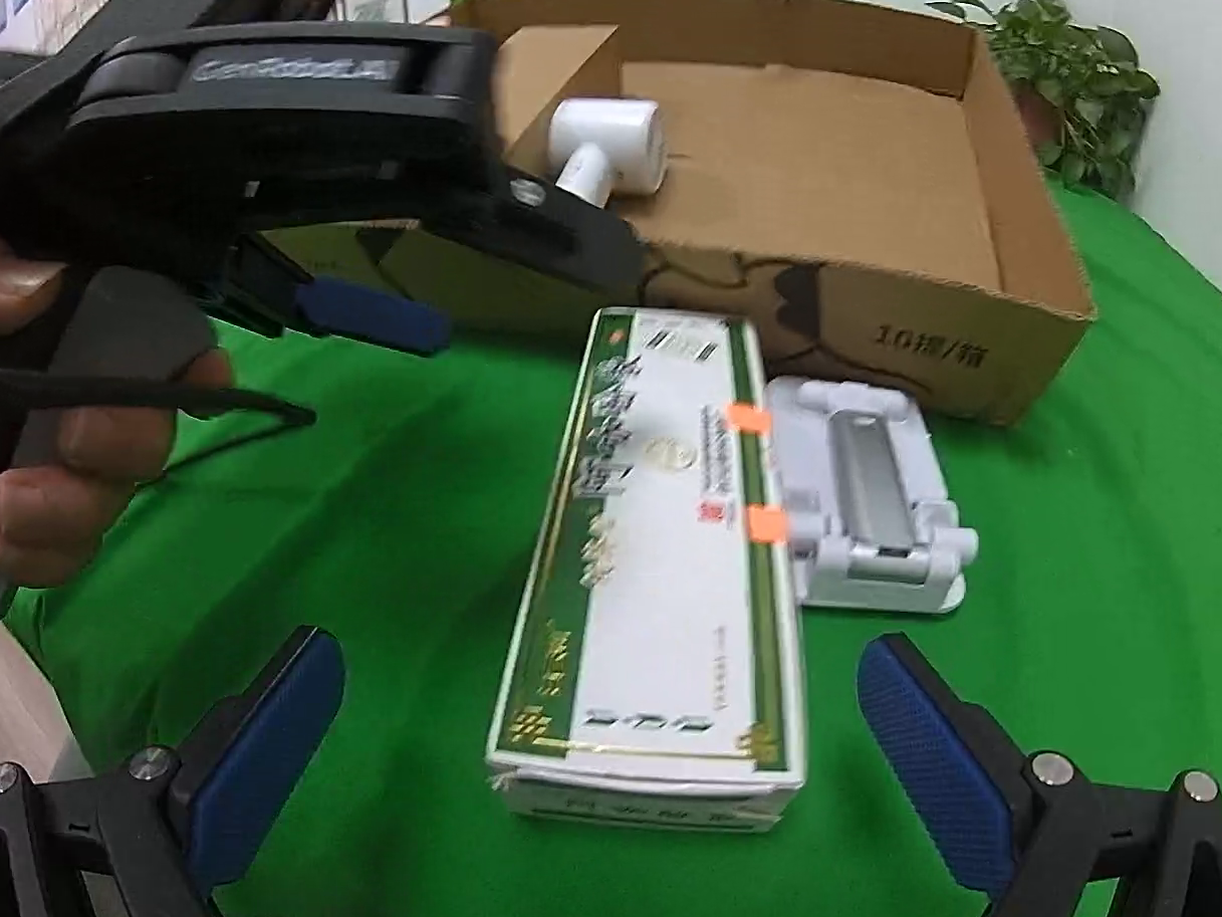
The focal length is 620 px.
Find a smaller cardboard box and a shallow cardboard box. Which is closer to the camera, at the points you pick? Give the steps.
Smaller cardboard box: at (653, 695), depth ≈ 11.5 cm
Shallow cardboard box: at (853, 192), depth ≈ 30.4 cm
Depths: 11.5 < 30.4
Closer: smaller cardboard box
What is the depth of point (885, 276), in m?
0.176
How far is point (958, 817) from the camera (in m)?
0.064
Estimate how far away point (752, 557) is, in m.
0.136
